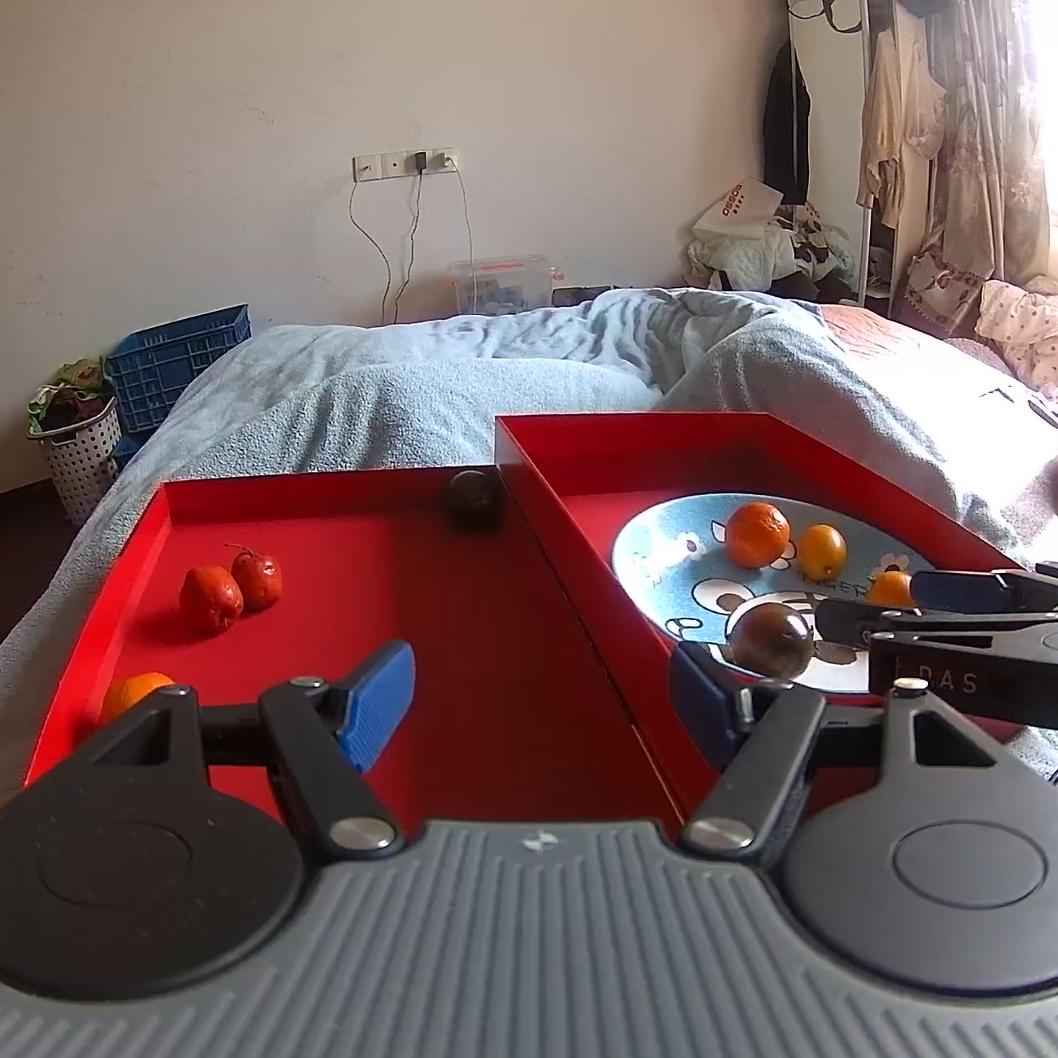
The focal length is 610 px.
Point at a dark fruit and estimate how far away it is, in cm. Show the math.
Position in the image: (473, 497)
Opposite edges: (473, 468), (473, 531)
Span in the image = 531 - 468 = 63 px
Actual span ≈ 4.1 cm
Distance = focal length * actual span / span in the image = 610 * 4.1 / 63 = 39.7 cm
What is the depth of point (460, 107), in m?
1.69
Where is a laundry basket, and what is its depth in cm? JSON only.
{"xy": [76, 448], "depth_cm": 139.8}
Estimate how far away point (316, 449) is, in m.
0.46
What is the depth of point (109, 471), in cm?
149.8
